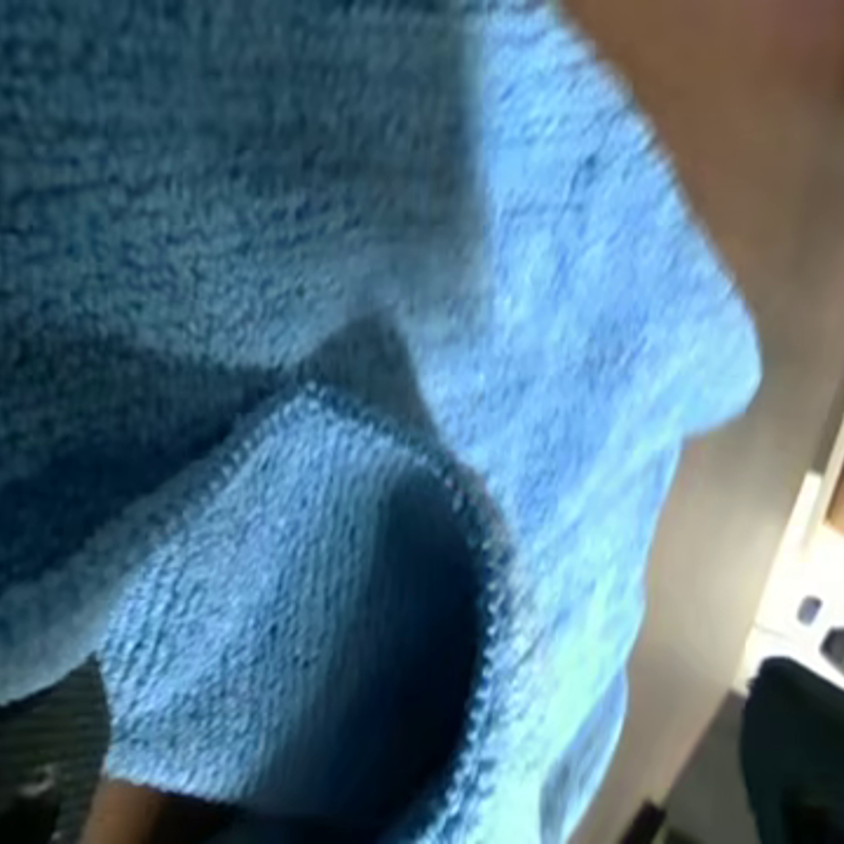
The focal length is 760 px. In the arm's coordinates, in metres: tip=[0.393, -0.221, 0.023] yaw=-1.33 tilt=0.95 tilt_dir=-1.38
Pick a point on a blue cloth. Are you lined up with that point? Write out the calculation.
Blue cloth: at (207, 343)
Spot straight below the gripper: (247, 601)
Gap right in the image ≈ 0.003 m
Gap up in the image ≈ 0.037 m
Image right, in the arm's axes = (cos(yaw), sin(yaw)) = (cos(-1.33), sin(-1.33)) = (0.238, -0.971)
Image up, in the arm's axes = (-sin(yaw), cos(yaw)) = (0.971, 0.238)
Move = gap right × image right + gap up × image up = 0.003 × (0.238, -0.971) + 0.037 × (0.971, 0.238) = (0.037, 0.006) m
Target = tip + move = (0.393, -0.221) + (0.037, 0.006) = (0.430, -0.215) m
Length of the move = √(0.037² + 0.006²) = 0.037 m
Lined up (within 0.02 m)? 0.037 ≥ 0.02, so no
